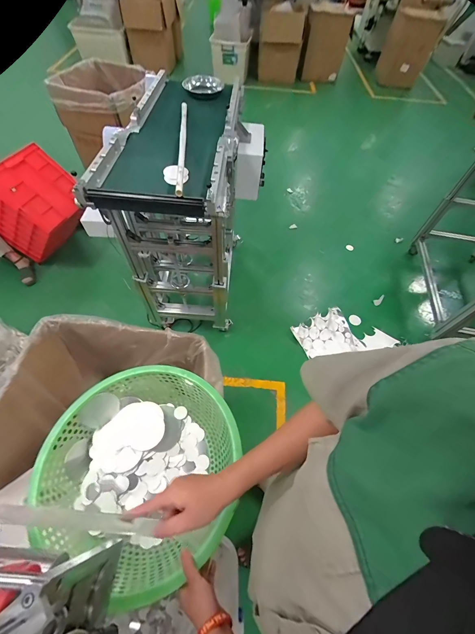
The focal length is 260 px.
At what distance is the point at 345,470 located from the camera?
227 mm

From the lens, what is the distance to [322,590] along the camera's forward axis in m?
0.240

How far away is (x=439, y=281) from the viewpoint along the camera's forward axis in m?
2.011

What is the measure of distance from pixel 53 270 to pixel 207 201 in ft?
4.961

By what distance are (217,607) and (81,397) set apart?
0.490 metres

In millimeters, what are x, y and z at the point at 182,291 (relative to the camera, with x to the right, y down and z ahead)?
(-279, -130, 1342)

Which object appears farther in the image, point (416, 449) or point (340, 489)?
point (340, 489)

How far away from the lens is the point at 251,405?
1.411 meters

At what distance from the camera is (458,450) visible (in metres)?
0.175

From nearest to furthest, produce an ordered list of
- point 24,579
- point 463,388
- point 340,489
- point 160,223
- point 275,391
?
point 463,388 < point 340,489 < point 24,579 < point 160,223 < point 275,391

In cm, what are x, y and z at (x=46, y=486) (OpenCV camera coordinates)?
(-40.6, 36.0, 55.9)

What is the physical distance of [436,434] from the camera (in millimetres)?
187

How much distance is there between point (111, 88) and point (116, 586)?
9.580 feet

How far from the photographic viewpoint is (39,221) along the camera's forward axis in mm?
1488

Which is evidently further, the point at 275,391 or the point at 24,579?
the point at 275,391

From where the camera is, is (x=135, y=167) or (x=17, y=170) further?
(x=17, y=170)

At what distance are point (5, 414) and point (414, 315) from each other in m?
2.374

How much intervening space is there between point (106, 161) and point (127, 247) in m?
0.307

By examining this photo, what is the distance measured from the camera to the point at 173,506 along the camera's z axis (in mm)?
364

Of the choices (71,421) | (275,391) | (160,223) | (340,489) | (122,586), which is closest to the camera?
(340,489)

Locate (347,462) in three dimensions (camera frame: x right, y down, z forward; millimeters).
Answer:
(96, 127, 229)

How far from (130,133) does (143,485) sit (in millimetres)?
1207

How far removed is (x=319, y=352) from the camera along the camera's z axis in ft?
5.280
